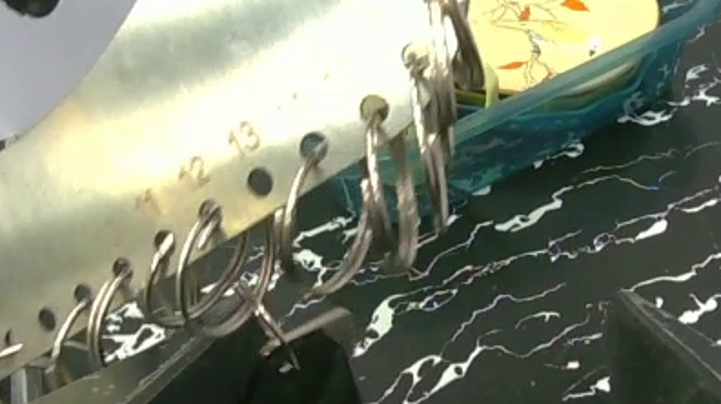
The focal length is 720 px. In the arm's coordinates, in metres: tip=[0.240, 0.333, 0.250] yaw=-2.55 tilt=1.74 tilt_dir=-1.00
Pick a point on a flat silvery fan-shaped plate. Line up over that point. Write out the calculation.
Flat silvery fan-shaped plate: at (181, 80)
Where the gripper would land: (433, 308)
Offset right in the image ≈ -0.028 m
Offset up in the image ≈ -0.011 m (as if seen from straight overhead; perspective puts the point's pixel above the landing spot)
Image right, in the arm's axes = (cos(yaw), sin(yaw)) = (cos(-2.55), sin(-2.55)) = (-0.830, -0.558)
Image up, in the arm's axes = (-sin(yaw), cos(yaw)) = (0.558, -0.830)
Move = offset right × image right + offset up × image up = -0.028 × (-0.830, -0.558) + (-0.011) × (0.558, -0.830) = (0.017, 0.025) m
New position = tip + move = (0.240, 0.333) + (0.017, 0.025) = (0.257, 0.358) m
Distance to move = √(0.017² + 0.025²) = 0.030 m
Lined up to begin with (within 0.02 m)? 0.030 ≥ 0.02, so no
